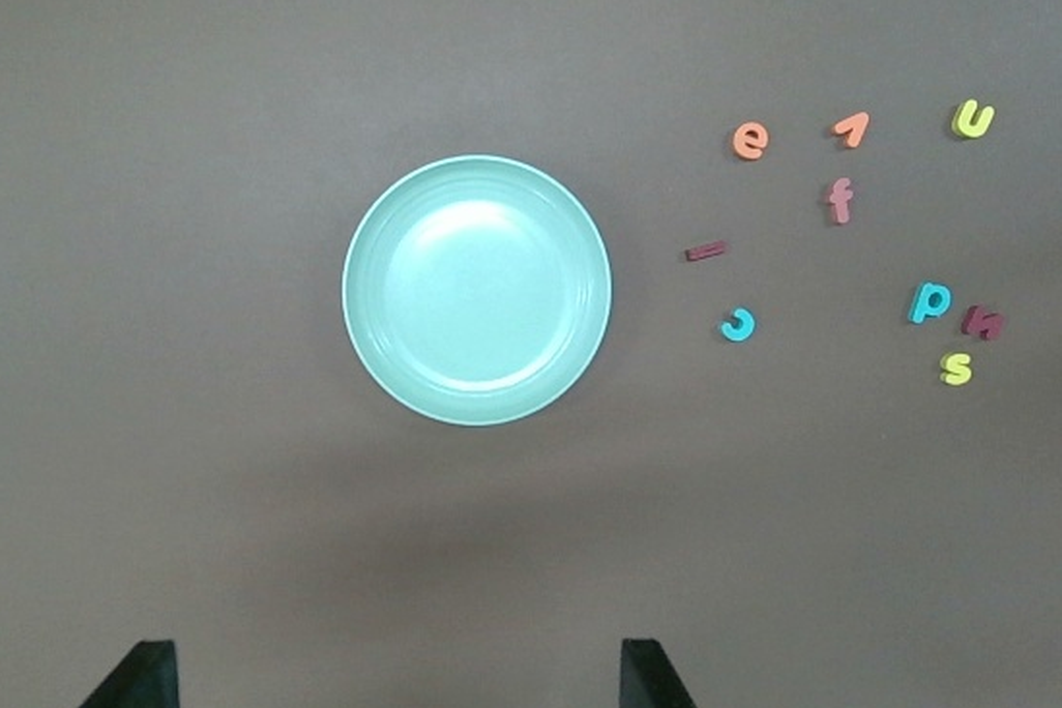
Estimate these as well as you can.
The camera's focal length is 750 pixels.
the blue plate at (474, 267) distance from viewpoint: 22 inches.
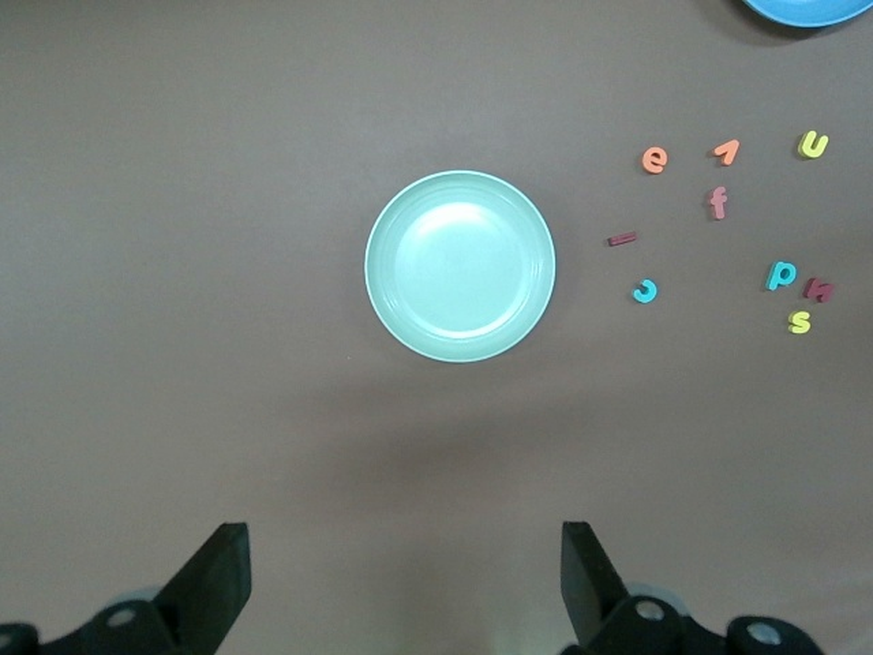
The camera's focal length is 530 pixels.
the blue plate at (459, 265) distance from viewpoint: 22 inches.
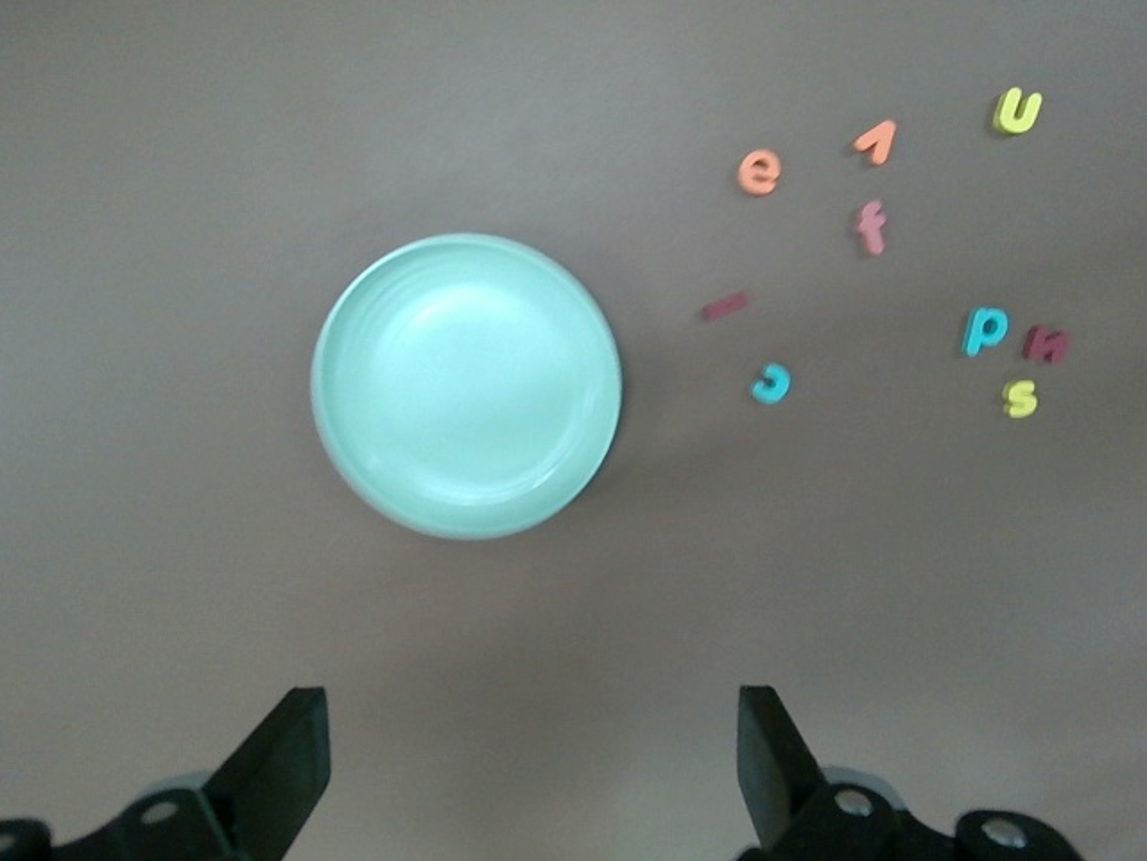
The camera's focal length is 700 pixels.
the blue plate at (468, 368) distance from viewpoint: 18 inches.
